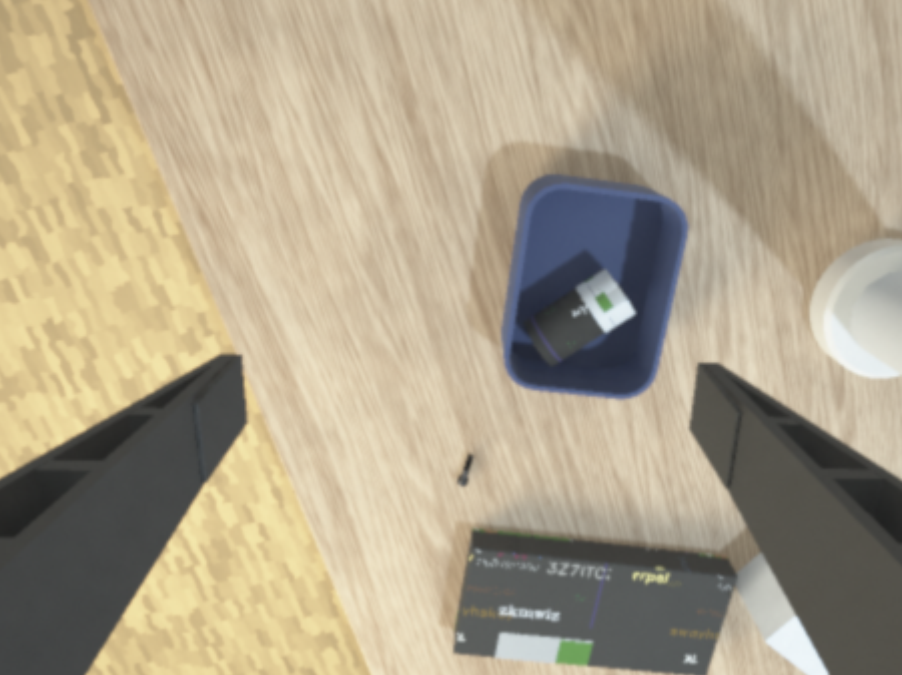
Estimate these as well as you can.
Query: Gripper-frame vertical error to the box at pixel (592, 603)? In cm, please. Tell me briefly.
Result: Roughly 29.0 cm down.
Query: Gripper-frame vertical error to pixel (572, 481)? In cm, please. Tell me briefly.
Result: Roughly 20.5 cm down.
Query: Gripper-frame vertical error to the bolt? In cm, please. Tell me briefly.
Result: Roughly 19.0 cm down.
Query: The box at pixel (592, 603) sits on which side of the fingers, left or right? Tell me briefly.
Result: It's right for the box at pixel (592, 603).
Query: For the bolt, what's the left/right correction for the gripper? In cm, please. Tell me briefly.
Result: Just about 0.9 cm to the left.
